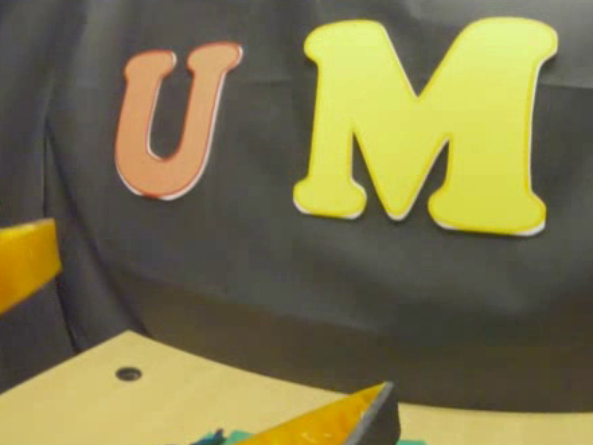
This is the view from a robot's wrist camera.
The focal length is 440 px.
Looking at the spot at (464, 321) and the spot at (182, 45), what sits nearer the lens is the spot at (464, 321).
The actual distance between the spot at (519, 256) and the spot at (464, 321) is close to 12.6 centimetres.
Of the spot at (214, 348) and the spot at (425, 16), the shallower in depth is the spot at (425, 16).
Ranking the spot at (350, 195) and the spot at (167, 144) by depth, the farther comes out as the spot at (167, 144).
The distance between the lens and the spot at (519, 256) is 46.3 centimetres.
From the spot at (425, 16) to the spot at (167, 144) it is 47.3 centimetres.
